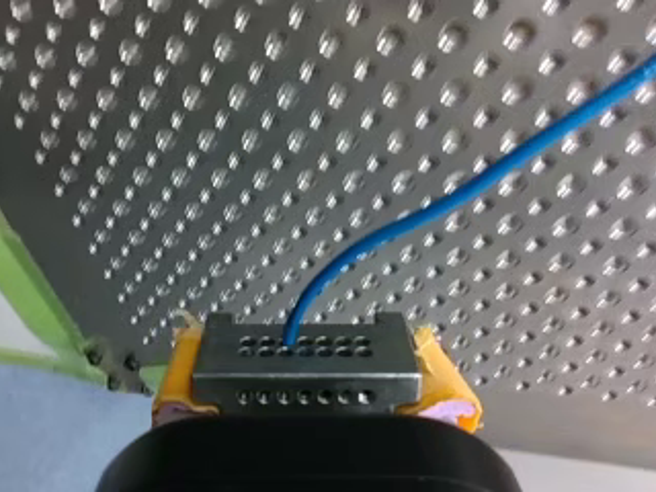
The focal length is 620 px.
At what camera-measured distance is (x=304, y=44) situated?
21.9 centimetres

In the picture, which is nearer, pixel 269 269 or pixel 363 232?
pixel 363 232

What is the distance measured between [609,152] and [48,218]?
268 millimetres

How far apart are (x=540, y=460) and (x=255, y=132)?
10.36 inches

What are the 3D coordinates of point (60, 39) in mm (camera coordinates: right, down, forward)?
(-105, -81, 241)

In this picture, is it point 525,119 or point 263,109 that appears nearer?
point 525,119

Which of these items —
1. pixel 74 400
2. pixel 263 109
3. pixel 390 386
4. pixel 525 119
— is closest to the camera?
pixel 390 386

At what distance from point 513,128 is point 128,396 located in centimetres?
38.2

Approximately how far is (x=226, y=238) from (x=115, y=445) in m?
0.311

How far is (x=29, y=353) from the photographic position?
0.457m

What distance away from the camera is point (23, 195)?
1.034 feet

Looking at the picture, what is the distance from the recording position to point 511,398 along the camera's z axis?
0.334 metres

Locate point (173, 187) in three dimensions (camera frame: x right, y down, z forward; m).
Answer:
(-0.072, -0.027, 0.285)

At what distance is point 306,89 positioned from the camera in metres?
0.231

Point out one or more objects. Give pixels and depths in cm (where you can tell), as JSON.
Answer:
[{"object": "small perforated metal block", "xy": [308, 374], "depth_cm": 11.0}, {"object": "perforated table", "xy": [165, 154], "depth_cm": 27.1}, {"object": "blue cable", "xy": [493, 175]}]

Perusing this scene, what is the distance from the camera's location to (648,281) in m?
0.257

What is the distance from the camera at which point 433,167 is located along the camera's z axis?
245mm

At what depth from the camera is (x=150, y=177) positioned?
11.16 inches
